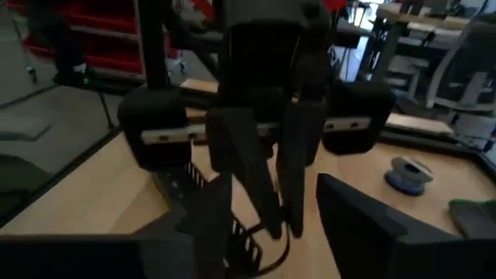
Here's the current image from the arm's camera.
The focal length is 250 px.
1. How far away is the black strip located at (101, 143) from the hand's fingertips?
About 0.443 m
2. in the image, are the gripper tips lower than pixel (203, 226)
No
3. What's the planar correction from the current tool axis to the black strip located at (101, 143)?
0.282 m left, 0.107 m down
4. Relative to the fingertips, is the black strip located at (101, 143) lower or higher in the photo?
Higher
